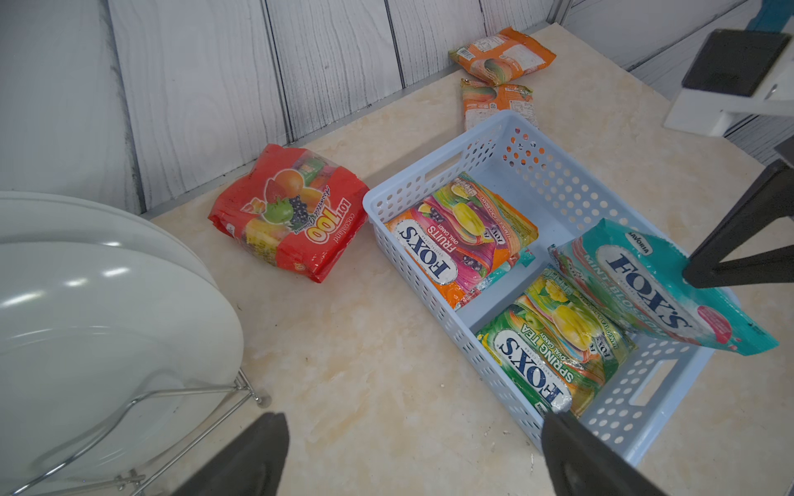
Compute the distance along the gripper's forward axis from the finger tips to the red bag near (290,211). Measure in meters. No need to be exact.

approx. 0.26m

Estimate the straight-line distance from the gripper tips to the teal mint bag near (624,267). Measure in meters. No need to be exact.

approx. 0.24m

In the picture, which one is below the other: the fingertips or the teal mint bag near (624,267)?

the fingertips

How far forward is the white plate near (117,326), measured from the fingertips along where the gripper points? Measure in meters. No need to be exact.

approx. 0.07m

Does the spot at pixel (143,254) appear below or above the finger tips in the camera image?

above

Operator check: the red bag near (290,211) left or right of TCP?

left

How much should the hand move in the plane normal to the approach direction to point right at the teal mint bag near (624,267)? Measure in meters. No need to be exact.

0.19m to the right; 0.02m down

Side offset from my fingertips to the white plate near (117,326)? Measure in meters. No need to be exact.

0.18m to the left

